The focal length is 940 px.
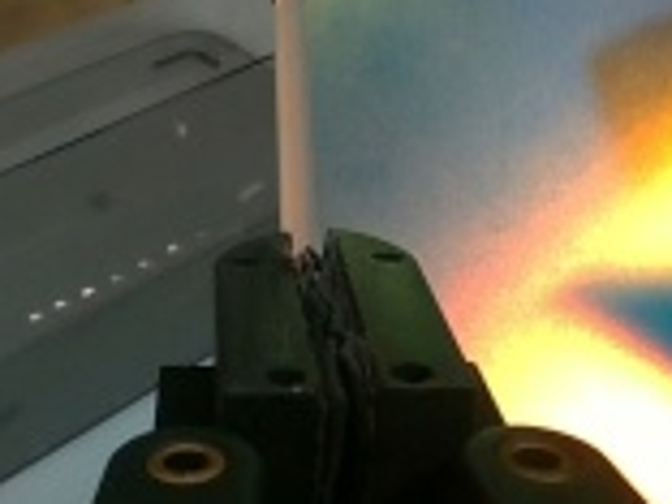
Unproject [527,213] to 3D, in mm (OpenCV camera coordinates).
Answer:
(22, -4, 114)

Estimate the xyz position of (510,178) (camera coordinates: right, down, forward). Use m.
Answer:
(0.020, -0.009, 0.116)

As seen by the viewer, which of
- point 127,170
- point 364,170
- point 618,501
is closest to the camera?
point 618,501

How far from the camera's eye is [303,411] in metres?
0.076

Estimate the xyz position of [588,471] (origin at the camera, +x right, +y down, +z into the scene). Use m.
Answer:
(0.018, 0.016, 0.071)

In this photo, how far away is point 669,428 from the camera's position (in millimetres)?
101

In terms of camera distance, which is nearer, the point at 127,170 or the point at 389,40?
the point at 389,40

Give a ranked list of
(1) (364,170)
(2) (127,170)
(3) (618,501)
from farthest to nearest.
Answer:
(2) (127,170)
(1) (364,170)
(3) (618,501)

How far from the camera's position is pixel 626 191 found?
0.115 meters

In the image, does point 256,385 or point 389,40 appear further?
point 389,40

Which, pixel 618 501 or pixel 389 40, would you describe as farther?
pixel 389 40

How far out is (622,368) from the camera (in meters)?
0.104

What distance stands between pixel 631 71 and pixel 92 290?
0.474 ft

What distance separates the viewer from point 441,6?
129 mm

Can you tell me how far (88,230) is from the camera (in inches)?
8.36

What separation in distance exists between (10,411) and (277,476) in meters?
0.170

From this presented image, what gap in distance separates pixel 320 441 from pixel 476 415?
13 mm

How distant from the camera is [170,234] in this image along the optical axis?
0.236 metres

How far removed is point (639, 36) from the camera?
125 mm

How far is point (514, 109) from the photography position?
0.120 m

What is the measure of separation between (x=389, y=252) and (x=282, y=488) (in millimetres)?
32

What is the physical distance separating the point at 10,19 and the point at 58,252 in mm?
219
